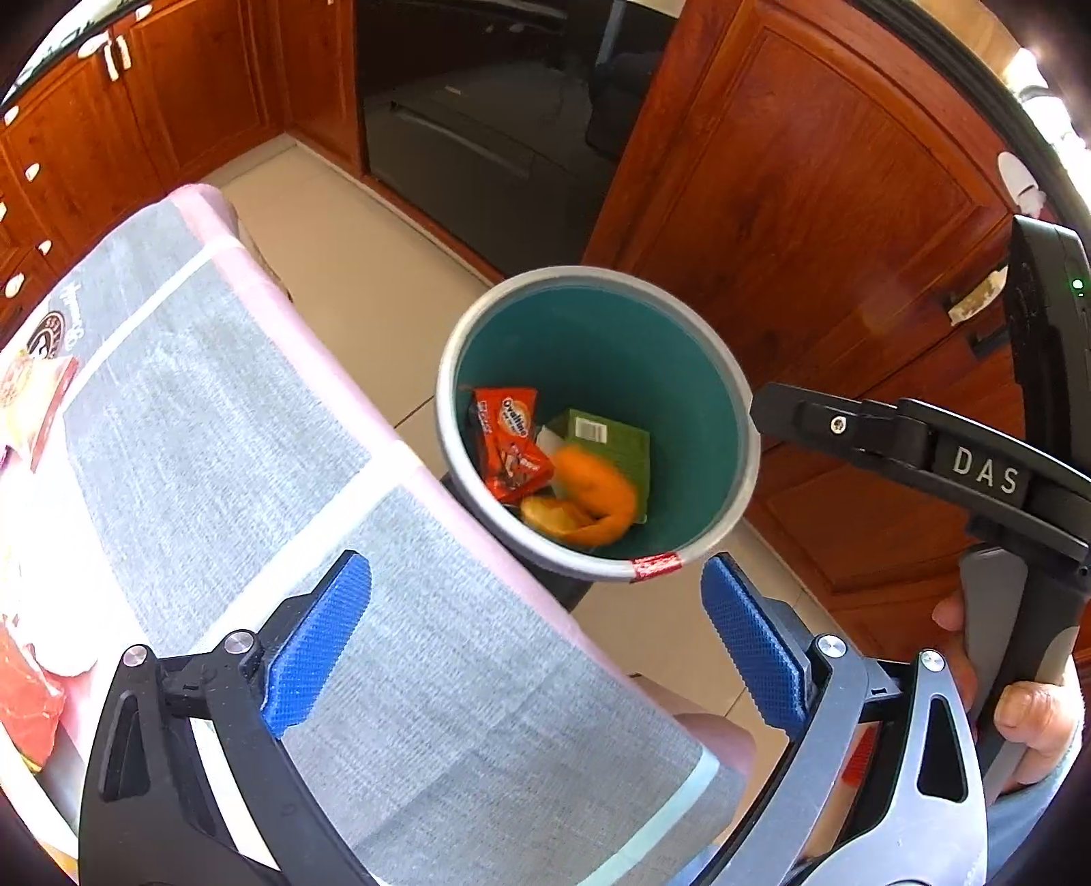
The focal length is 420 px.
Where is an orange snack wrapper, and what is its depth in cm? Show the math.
Position in the image: (512, 444)
Edge pixels: (498, 387), (522, 499)
Span in the image = √((522 − 498)² + (499 − 387)²) = 115 px
True span ≈ 9.5 cm
Depth = focal length × true span ÷ span in the image = 420 × 9.5 ÷ 115 = 34.7 cm
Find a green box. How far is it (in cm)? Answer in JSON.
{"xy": [607, 444], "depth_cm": 39.4}
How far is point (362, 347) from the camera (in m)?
0.715
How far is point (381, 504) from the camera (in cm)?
16.6
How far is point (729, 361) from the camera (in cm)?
30.2
